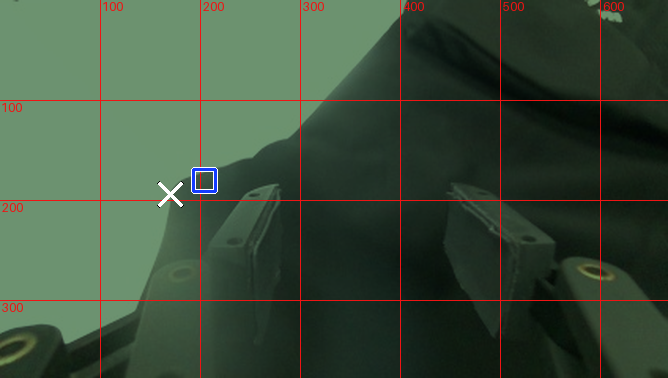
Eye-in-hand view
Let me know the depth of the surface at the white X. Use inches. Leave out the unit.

6.3

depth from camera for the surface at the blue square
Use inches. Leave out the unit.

6.5

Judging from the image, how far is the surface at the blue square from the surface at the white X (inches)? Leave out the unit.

0.6

